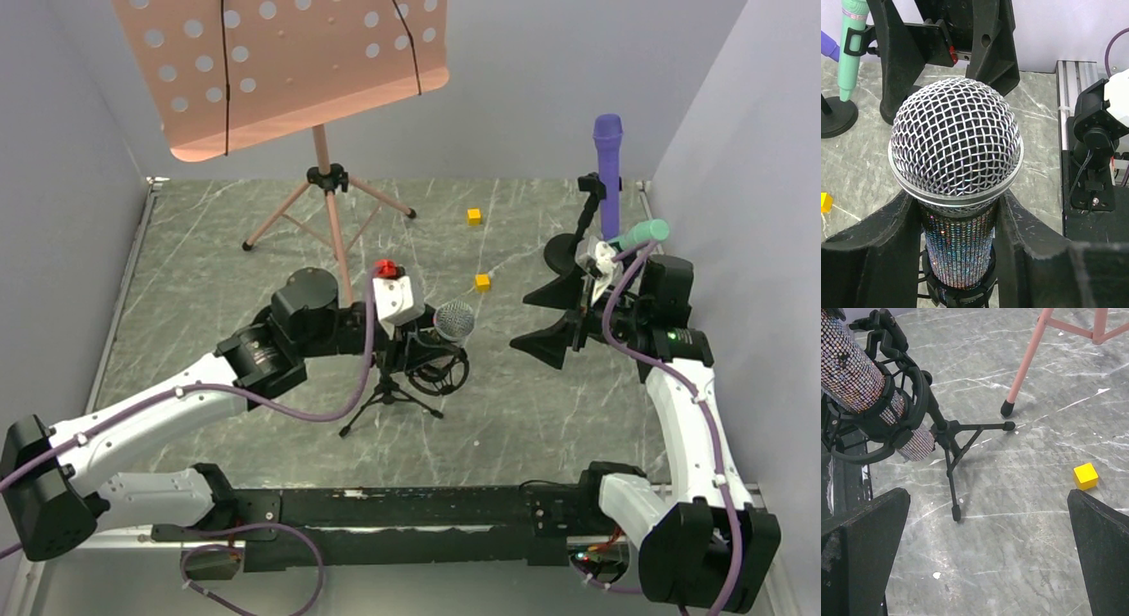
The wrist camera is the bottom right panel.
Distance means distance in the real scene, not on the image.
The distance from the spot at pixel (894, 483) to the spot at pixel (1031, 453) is 225 mm.
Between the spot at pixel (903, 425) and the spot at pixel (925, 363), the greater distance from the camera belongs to the spot at pixel (925, 363).
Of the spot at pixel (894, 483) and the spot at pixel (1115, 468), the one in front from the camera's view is the spot at pixel (1115, 468).
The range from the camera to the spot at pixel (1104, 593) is 96 mm.
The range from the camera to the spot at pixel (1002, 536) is 371 mm.
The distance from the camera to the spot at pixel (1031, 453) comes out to 426 mm.
